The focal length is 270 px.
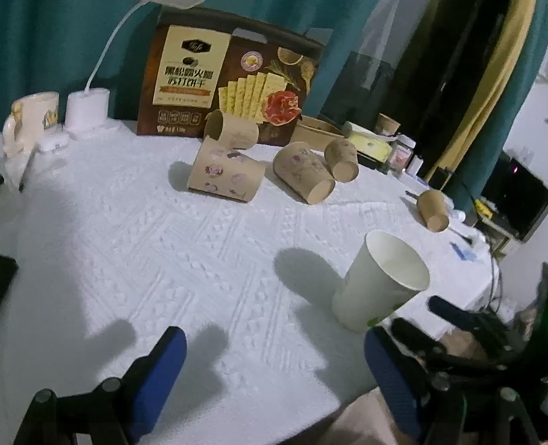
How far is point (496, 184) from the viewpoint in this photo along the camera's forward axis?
132.0cm

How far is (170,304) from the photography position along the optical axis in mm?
196

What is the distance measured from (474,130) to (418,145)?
1.021ft

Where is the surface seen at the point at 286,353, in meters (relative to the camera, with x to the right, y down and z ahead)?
(0.011, 0.105, 0.195)

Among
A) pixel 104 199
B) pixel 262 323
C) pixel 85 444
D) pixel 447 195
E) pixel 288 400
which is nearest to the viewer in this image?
pixel 85 444

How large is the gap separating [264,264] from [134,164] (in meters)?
0.244

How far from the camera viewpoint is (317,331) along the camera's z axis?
0.222m

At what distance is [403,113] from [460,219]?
806 millimetres

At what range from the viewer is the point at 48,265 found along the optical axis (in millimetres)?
172

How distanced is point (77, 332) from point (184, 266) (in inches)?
4.56

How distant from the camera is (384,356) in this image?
0.276 ft

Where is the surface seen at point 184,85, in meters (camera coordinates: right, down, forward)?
(-0.157, -0.250, 0.411)

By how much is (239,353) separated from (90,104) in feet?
1.576

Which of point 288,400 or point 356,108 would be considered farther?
point 356,108

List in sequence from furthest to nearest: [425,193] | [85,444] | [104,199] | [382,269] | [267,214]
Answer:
[425,193], [267,214], [104,199], [382,269], [85,444]

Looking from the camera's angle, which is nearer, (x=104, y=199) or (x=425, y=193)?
(x=104, y=199)

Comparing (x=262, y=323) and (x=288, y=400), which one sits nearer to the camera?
(x=288, y=400)

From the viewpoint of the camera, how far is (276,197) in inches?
15.29

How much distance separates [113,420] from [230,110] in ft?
1.686

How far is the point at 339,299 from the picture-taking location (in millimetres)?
238

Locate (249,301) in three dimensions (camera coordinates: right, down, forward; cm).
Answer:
(-2.1, 7.0, 22.6)

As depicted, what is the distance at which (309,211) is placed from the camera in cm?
38.8

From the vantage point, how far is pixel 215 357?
6.81 inches
